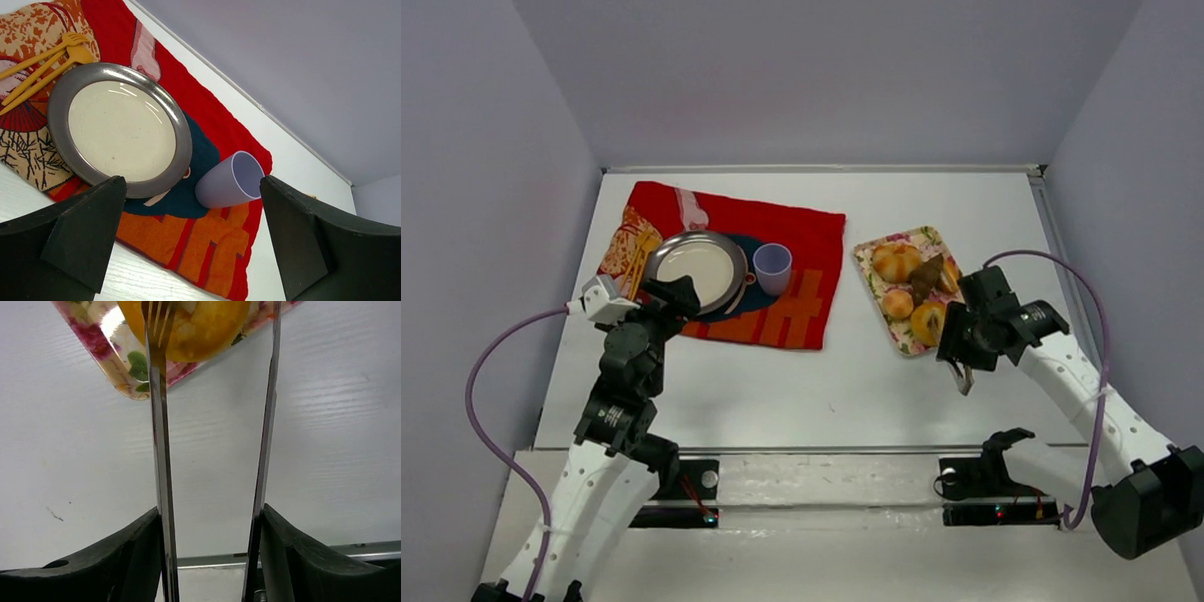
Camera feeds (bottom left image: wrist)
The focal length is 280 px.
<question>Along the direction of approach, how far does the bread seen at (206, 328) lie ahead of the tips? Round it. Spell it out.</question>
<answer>Three inches.</answer>
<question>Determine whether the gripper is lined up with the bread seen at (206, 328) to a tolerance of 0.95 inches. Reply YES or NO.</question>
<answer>NO.</answer>
